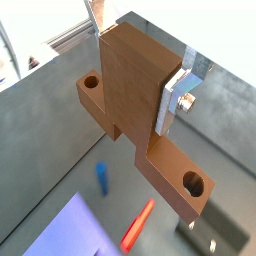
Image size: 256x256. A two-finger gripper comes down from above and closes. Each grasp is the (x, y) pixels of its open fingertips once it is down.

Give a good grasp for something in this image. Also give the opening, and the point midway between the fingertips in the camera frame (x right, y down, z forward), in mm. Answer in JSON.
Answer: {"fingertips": [[93, 180], [111, 173]], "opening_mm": 43, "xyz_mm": [-50, 80, 349]}

